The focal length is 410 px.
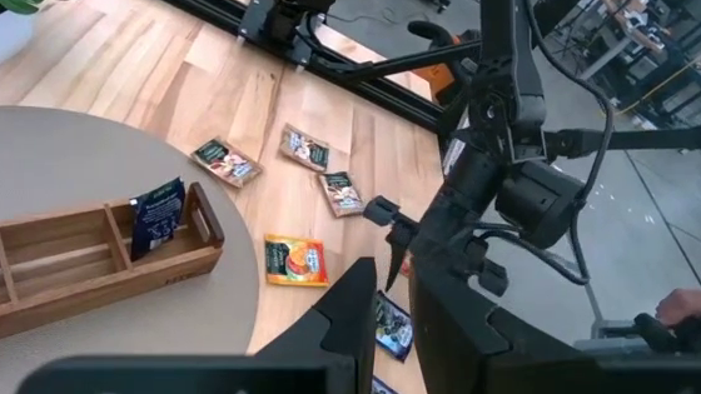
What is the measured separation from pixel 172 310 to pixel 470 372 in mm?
383

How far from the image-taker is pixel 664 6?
435.1 centimetres

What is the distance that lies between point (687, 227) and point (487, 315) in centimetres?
504.9

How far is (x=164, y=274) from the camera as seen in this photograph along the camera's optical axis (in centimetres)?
37.4

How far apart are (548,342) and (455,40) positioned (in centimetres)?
232.3

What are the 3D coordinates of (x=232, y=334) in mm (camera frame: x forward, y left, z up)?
(402, 118, -137)

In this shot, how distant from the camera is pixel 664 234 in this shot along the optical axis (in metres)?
3.464

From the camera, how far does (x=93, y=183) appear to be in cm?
42.1

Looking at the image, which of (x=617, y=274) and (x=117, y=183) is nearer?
(x=117, y=183)

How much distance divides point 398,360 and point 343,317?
0.449 metres

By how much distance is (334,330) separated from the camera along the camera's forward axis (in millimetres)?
66

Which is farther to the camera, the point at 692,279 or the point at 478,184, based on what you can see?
the point at 692,279

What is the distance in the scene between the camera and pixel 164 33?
604mm

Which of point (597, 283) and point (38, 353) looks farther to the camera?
point (597, 283)

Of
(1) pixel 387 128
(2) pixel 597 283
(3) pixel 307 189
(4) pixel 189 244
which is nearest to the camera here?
(4) pixel 189 244

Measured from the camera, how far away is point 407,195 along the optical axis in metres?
0.671

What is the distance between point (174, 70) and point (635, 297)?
3.053m

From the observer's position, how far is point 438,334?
0.260 feet

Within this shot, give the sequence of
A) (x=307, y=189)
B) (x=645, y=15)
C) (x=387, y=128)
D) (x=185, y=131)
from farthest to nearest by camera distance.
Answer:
(x=645, y=15), (x=387, y=128), (x=307, y=189), (x=185, y=131)

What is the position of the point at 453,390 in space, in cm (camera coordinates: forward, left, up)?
(7.2, -1.9, -3.5)

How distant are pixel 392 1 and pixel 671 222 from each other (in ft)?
10.809

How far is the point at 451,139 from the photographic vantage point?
31.46 inches

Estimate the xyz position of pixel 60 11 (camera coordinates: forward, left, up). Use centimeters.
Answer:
(53.0, 37.3, 23.9)
